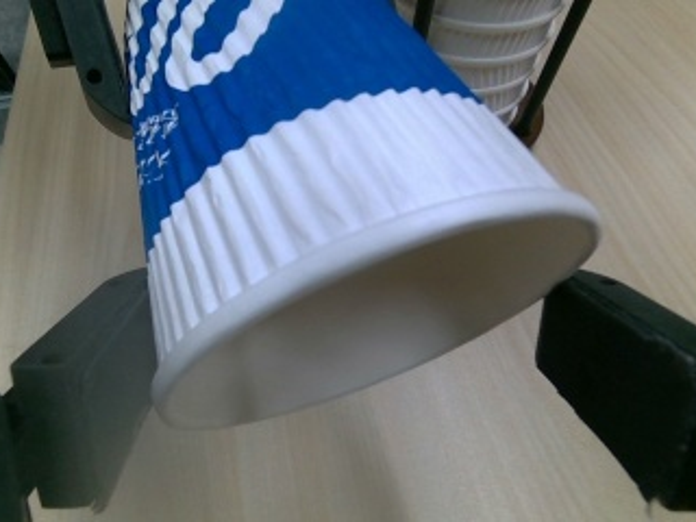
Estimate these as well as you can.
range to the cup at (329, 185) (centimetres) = 5.4
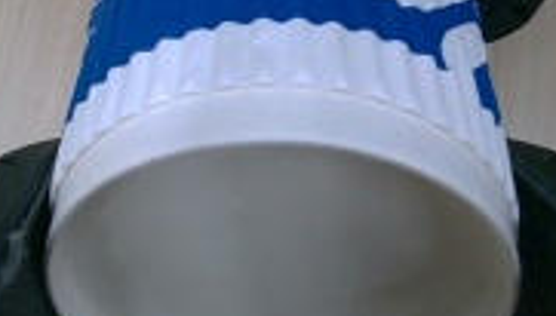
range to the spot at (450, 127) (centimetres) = 7.1
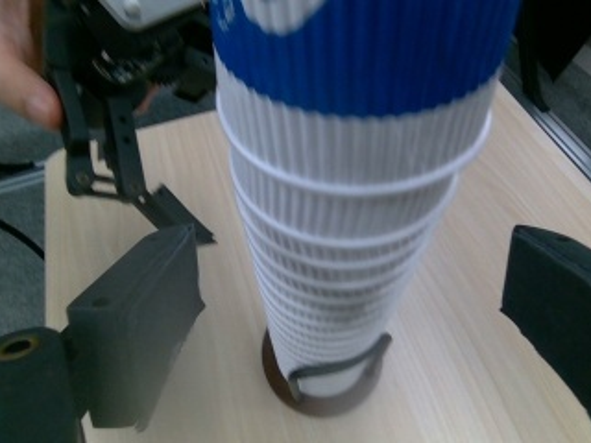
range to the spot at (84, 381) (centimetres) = 6.8
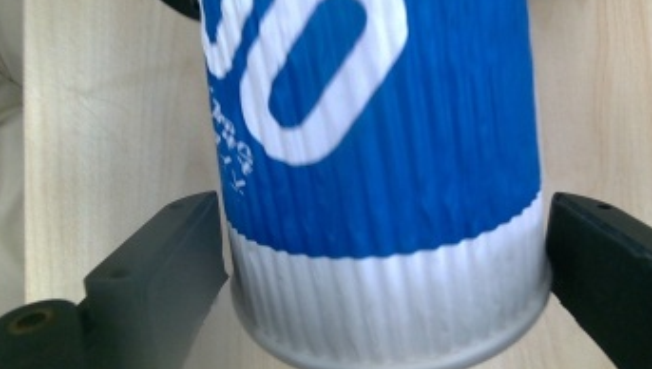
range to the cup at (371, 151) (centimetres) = 6.4
